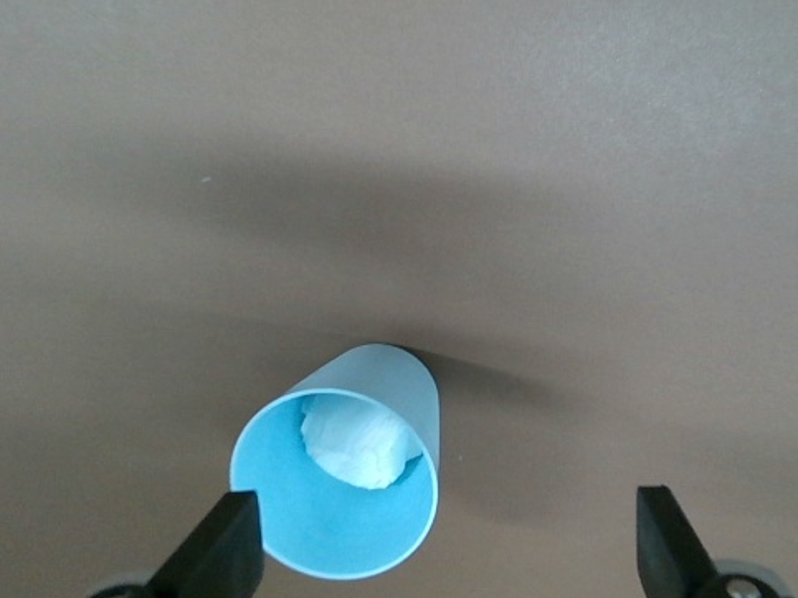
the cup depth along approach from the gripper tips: 9.1cm
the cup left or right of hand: left
